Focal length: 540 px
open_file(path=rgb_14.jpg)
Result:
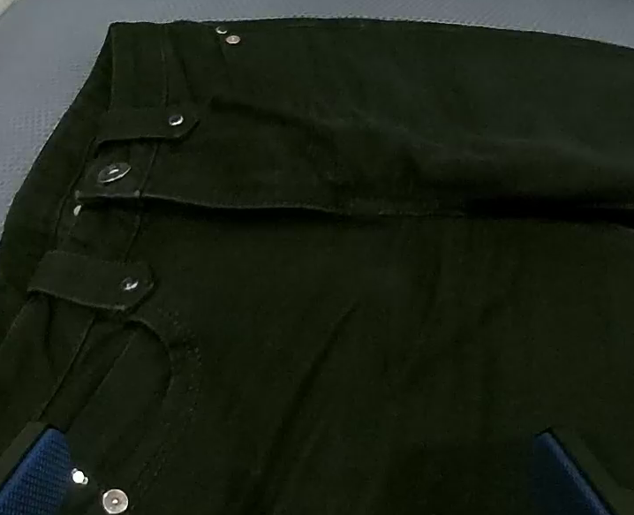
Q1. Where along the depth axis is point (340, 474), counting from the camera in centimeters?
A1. 18.9 cm.

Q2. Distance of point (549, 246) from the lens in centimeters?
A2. 25.0 cm.

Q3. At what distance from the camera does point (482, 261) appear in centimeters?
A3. 24.5 cm.

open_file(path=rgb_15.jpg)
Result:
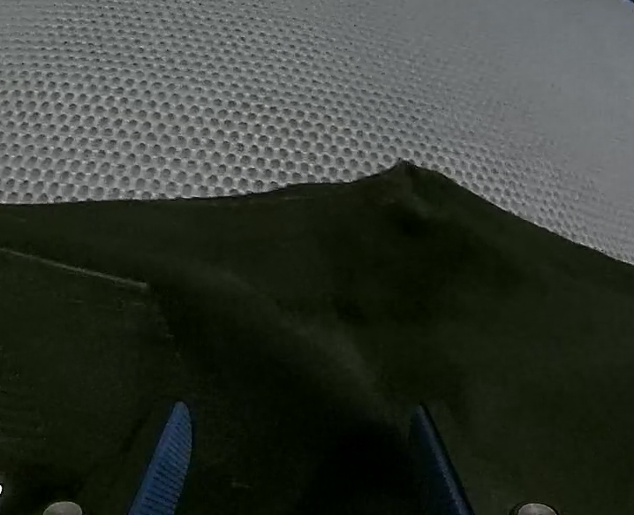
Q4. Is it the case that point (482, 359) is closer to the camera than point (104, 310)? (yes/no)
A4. No.

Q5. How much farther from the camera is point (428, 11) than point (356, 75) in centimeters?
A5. 4.5 cm.

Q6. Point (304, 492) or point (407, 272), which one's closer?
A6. Point (304, 492).

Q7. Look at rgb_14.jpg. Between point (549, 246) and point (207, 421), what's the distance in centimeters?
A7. 17.8 cm.

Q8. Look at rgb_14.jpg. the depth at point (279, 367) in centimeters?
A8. 21.4 cm.

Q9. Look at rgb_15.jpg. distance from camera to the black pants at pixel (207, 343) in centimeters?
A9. 14.3 cm.

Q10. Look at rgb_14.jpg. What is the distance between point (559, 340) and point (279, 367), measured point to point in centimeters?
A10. 12.2 cm.

